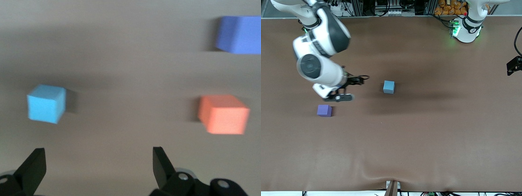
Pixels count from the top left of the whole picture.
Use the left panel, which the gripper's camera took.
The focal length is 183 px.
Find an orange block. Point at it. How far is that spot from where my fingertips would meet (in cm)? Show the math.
Where the fingertips would meet: pixel (99, 150), depth ≈ 16.4 cm
Orange block: pixel (223, 114), depth ≈ 35.6 cm
Ahead = object depth - fingertip depth = 35.6 - 16.4 = 19.2 cm
Right of the fingertips ≈ 23.2 cm
Down from the fingertips ≈ 0.0 cm
Total distance = √(ahead² + right² + down²) = √(19.2² + 23.2² + 0.0²) = 30.1 cm
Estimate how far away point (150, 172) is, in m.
0.50
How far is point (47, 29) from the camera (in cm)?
38.3
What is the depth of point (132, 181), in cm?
52.8
